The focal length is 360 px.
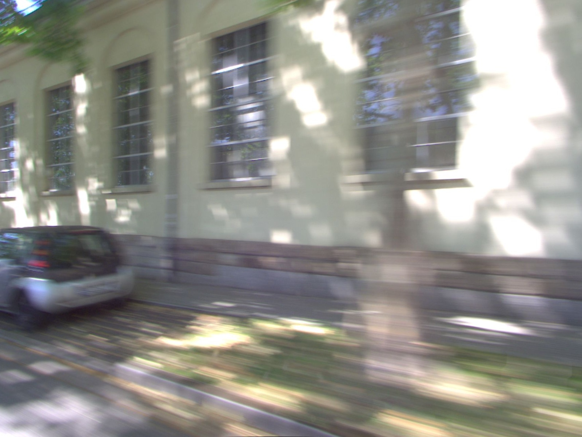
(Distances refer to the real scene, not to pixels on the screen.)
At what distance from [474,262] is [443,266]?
1.41 feet

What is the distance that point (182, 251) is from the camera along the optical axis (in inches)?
327

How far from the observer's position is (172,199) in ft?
27.6

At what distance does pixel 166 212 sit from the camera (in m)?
8.67

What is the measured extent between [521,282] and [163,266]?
23.6 feet

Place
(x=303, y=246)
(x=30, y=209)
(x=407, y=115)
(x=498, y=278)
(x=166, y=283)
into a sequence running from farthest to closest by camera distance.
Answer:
(x=30, y=209) → (x=166, y=283) → (x=303, y=246) → (x=498, y=278) → (x=407, y=115)

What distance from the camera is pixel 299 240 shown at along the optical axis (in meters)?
6.95

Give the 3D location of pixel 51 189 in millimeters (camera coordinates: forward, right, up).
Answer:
(11557, -8064, 952)

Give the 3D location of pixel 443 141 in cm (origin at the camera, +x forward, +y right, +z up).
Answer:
(634, 261, 127)

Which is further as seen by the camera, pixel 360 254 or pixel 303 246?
pixel 303 246

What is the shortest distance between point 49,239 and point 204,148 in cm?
392

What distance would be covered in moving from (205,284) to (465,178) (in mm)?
5513

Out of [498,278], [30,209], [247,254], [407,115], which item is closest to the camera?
[407,115]

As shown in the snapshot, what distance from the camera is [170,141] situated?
28.2 feet

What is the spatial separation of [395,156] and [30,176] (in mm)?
13128

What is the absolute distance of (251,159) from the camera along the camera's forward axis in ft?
26.9

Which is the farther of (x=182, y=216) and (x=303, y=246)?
(x=182, y=216)

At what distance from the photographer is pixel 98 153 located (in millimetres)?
9920

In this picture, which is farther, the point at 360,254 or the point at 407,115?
the point at 360,254

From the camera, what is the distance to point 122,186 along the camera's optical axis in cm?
946

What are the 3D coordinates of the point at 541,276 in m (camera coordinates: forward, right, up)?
(5.14, 3.44, -0.77)

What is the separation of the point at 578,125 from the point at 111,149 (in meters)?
10.2

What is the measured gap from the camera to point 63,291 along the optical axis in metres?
4.98
